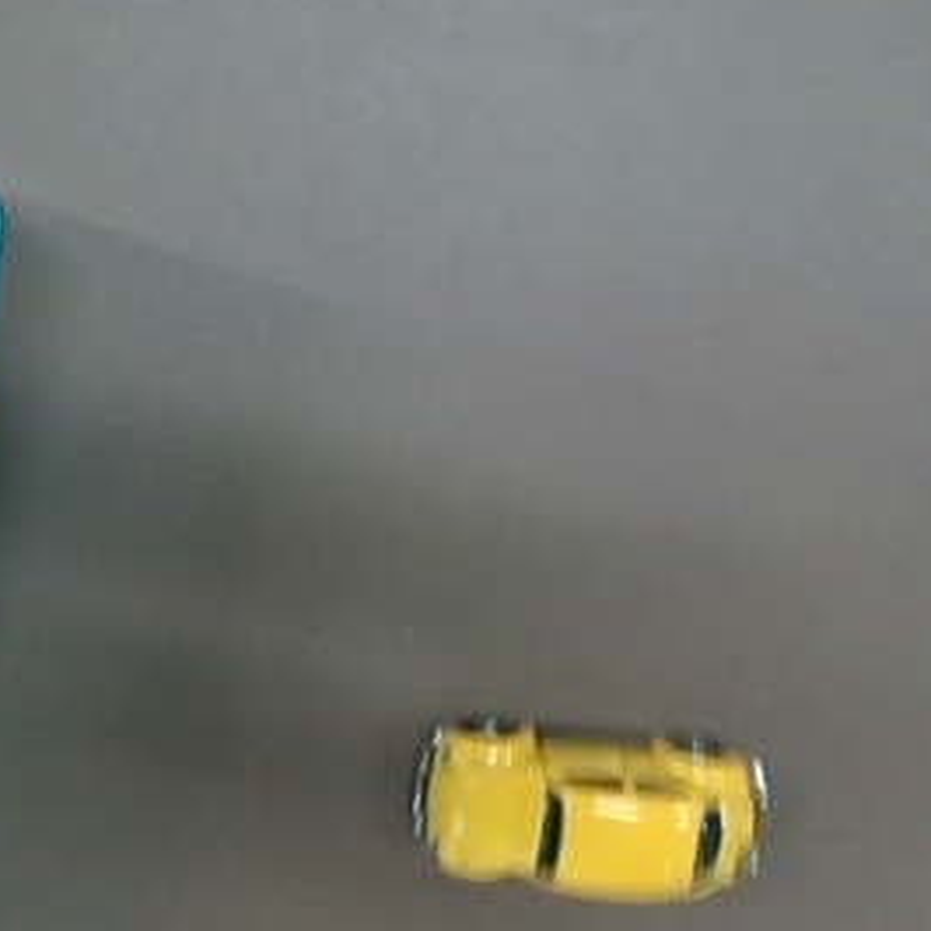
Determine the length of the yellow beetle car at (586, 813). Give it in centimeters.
11.2 centimeters
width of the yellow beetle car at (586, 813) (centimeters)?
5.1 centimeters
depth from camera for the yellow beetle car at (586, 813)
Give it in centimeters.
41.4 centimeters
